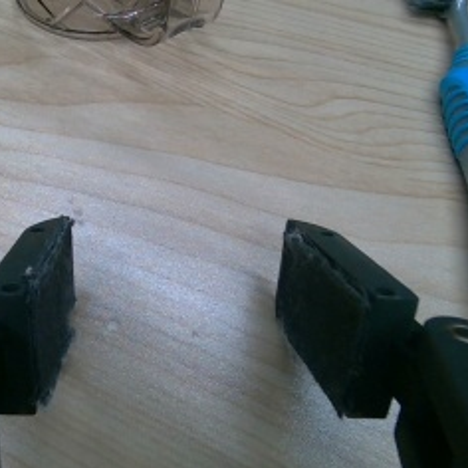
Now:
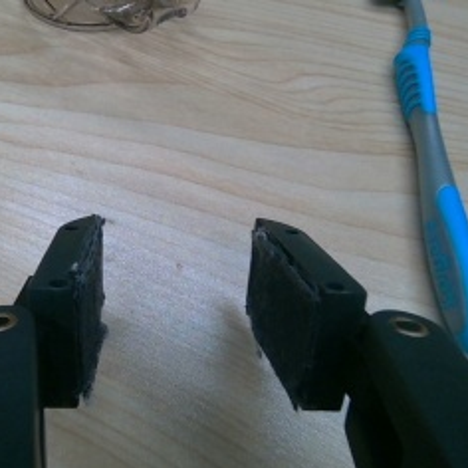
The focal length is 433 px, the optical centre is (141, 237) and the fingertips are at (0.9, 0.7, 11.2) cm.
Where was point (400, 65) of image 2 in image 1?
[449, 90]
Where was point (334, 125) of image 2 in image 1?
[372, 161]
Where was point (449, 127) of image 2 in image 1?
out of view
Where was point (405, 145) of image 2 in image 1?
[456, 187]
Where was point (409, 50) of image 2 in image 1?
[459, 73]
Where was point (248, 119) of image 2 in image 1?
[274, 151]
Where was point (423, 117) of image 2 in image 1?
out of view
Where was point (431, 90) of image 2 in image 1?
out of view
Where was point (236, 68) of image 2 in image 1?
[260, 88]
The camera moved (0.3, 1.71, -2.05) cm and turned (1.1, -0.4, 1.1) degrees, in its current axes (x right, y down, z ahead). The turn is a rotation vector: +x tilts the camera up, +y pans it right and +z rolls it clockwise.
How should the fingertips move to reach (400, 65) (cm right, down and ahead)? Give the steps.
Match in image 1: (449, 90)
Lens distortion: small
Without the rotation = (449, 90) rotated by (-1.1, 0.4, -1.1) degrees = (449, 93)
Parallax in x = 449 − 400 = 49 px
Pixels from centre = 449 − 141 = 308 px
Depth = (focal length × move right − pixels from centre × move ahead) / parallax = (433 × 0.3 − 308 × (-2.05)) / 49 = (129.9 − (-631.4)) / 49 = 761.3 / 49 = 15.5 cm
Right of the camera = (x − centre x) × depth / focal length = (400 − 141) × 15.5 / 433 = 9.3 cm
Down from the camera = (y − centre y) × depth / focal length = (65 − 237) × 15.5 / 433 = -6.2 cm
Offset = (right, down, depth) − fingertips = (9.3, -6.2, 15.5) − (0.9, 0.7, 11.2) = (8.4, -6.9, 4.3) cm
Would closing now pinch that exact spot? no
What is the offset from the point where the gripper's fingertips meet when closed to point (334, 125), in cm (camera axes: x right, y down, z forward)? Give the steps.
Match in image 1: (372, 161)
Lens distortion: small
Without the rotation = (372, 161) rotated by (-1.1, 0.4, -1.1) degrees = (374, 165)
Parallax in x = 374 − 334 = 40 px
Pixels from centre = 374 − 141 = 233 px
Depth = (focal length × move right − pixels from centre × move ahead) / parallax = (433 × 0.3 − 233 × (-2.05)) / 40 = (129.9 − (-477.65)) / 40 = 607.55 / 40 = 15.2 cm
Right of the camera = (x − centre x) × depth / focal length = (334 − 141) × 15.2 / 433 = 6.8 cm
Down from the camera = (y − centre y) × depth / focal length = (125 − 237) × 15.2 / 433 = -3.9 cm
Offset = (right, down, depth) − fingertips = (6.8, -3.9, 15.2) − (0.9, 0.7, 11.2) = (5.9, -4.6, 4.0) cm
Would closing now pinch that exact spot? no
